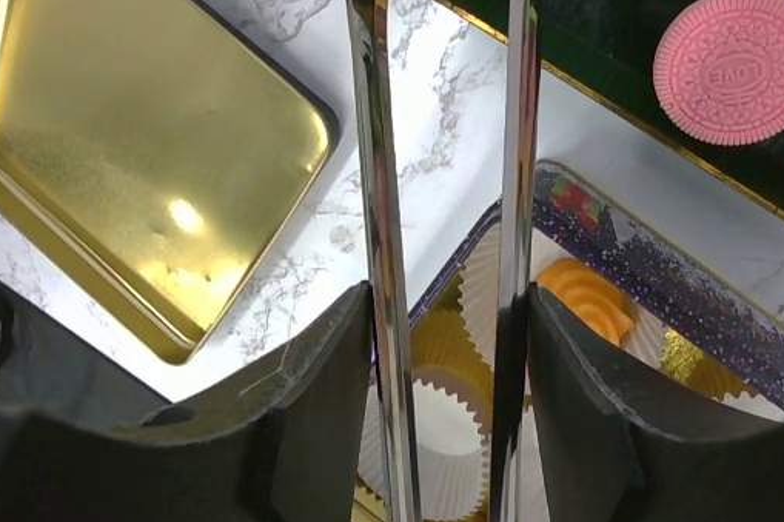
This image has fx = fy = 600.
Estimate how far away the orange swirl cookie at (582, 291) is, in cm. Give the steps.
Actual size: about 3.6 cm
Opposite edges: (550, 266), (630, 328)
Apparent size = sqrt((630 - 550)^2 + (328 - 266)^2) = 101 px
Depth = focal length * actual size / apparent size = 600 * 3.6 / 101 = 21.4 cm
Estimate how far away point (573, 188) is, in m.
0.210
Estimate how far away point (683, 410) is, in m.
0.076
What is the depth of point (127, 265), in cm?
31.8
